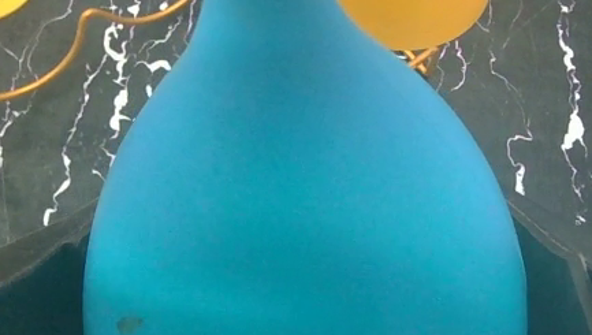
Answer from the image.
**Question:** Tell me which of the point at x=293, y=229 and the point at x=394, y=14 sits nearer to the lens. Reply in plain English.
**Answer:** Looking at the point at x=293, y=229 and the point at x=394, y=14, what sits nearer the lens is the point at x=293, y=229.

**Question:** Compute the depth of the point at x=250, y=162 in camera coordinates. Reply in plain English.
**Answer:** Relative to the camera, the point at x=250, y=162 sits at a depth of 7.7 cm.

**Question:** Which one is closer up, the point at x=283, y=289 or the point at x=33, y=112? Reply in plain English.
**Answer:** The nearer to the camera, of the point at x=283, y=289 and the point at x=33, y=112, is the point at x=283, y=289.

